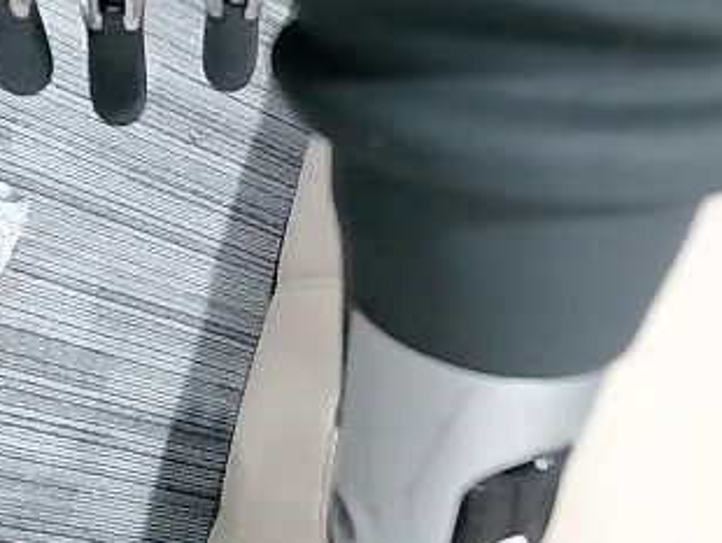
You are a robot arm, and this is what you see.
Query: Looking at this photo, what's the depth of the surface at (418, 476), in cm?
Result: 8.0 cm from the camera.
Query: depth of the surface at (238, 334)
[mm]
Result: 681 mm.
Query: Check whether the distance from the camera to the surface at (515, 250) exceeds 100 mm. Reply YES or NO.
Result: NO
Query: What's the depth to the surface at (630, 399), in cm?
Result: 37.7 cm or so.
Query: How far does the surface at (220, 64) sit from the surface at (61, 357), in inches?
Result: 19.0 in or so.
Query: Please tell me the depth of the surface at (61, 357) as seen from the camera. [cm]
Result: I'd estimate 57.7 cm.
